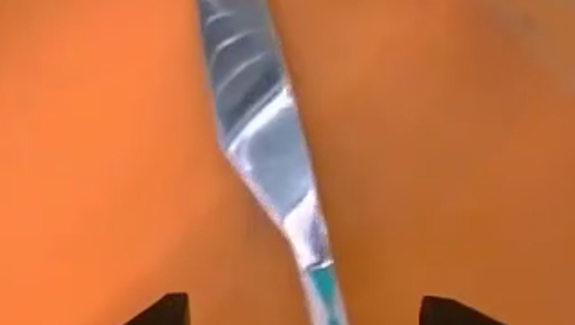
Tell me the distance from the viewpoint to the teal-handled silver knife located at 274,196. Reply in plain English.

Close to 127 mm.

Give me the range from the camera to the point at 336,316. Reply in plain English.

122 mm, roughly.

Where along the depth axis is the point at 38,97, counting from the camera? Reply in plain English.

Depth: 135 mm.

Depth to the point at 403,202, please. Reply in plain English.

About 123 mm from the camera.

Let me know the depth of the point at 245,273. Reply in plain English.

125 mm or so.

What is the distance between the camera and the point at 298,62? Reply in plain English.

130 mm from the camera.

